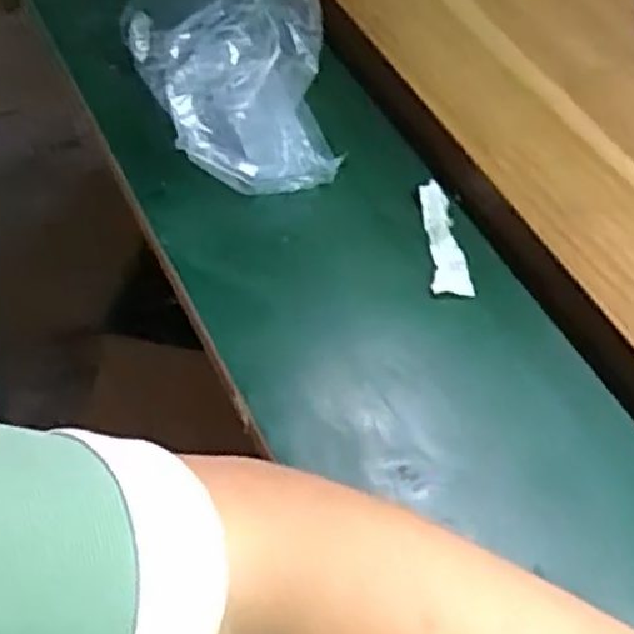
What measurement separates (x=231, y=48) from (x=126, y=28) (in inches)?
3.53

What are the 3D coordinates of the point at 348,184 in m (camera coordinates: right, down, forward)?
(0.019, -0.078, 0.528)

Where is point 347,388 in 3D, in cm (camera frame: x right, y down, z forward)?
(1.5, 3.5, 45.0)

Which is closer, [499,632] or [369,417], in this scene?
[499,632]

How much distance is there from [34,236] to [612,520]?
107.9 cm

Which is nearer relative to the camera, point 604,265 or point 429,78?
point 604,265

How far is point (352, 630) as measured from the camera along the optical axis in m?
0.25

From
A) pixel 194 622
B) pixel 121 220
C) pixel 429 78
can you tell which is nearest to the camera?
pixel 194 622

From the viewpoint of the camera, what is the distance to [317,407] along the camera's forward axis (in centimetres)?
44.6

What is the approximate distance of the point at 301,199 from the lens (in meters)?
0.53

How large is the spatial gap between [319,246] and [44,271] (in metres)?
0.91

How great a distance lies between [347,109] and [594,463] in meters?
0.27

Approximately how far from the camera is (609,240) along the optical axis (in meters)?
0.49

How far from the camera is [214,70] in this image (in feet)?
1.65

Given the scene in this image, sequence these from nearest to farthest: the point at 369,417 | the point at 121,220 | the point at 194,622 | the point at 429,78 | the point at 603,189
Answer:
the point at 194,622 → the point at 369,417 → the point at 603,189 → the point at 429,78 → the point at 121,220

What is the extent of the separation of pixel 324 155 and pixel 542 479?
0.22 meters

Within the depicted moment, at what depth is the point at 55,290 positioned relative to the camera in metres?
1.33

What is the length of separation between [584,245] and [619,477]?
5.25 inches

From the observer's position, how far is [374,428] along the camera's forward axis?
1.443 ft

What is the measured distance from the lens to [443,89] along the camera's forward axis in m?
0.54

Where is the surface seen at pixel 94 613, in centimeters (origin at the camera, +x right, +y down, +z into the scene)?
(-5.6, 7.5, 23.1)

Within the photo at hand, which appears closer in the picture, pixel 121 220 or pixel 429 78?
pixel 429 78

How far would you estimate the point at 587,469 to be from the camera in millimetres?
430
